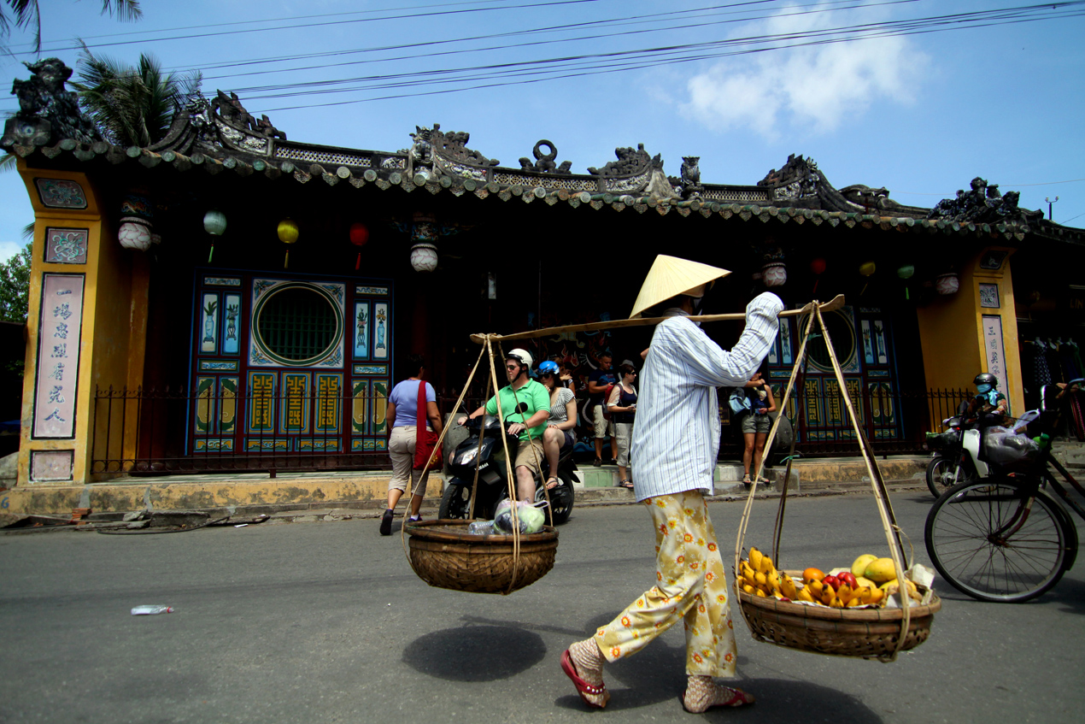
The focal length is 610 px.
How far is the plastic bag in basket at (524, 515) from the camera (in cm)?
270.5
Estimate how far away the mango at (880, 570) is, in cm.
223.2
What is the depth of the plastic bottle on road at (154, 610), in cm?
340.6
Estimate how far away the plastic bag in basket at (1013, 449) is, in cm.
353.5
